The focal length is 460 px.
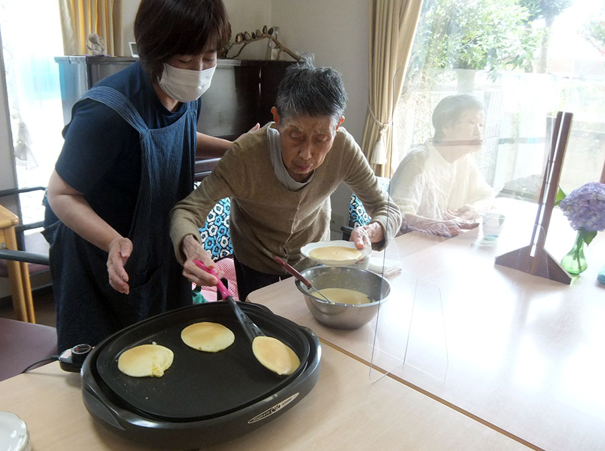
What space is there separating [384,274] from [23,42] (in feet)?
8.87

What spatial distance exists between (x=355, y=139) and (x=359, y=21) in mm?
889

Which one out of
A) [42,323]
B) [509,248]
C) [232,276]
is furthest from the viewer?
[42,323]

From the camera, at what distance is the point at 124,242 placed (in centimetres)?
107

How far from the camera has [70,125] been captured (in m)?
1.15

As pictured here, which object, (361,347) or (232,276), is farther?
(232,276)

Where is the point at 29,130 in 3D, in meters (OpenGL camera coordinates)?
(-1.71, 0.60, -2.88)

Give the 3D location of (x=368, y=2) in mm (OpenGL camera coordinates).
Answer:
(485, 1653, -3406)

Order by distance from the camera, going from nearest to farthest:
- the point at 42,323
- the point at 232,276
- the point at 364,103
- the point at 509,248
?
1. the point at 509,248
2. the point at 232,276
3. the point at 42,323
4. the point at 364,103

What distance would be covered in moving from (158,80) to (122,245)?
0.46m

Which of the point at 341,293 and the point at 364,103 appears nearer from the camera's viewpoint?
the point at 341,293

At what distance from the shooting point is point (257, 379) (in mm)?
897

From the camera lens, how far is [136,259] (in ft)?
4.39

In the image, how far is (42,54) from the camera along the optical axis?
2828 mm

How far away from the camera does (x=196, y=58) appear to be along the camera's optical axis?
3.86ft

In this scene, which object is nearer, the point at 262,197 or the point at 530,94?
the point at 530,94

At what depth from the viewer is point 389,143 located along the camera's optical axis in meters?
3.43

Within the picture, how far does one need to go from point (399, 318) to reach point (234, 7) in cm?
330

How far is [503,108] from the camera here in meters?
1.09

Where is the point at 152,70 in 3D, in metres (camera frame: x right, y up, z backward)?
(-0.38, 0.40, -1.18)

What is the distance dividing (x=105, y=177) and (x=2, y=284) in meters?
2.23

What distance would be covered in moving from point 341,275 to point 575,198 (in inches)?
29.2

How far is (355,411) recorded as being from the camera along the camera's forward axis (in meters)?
0.88
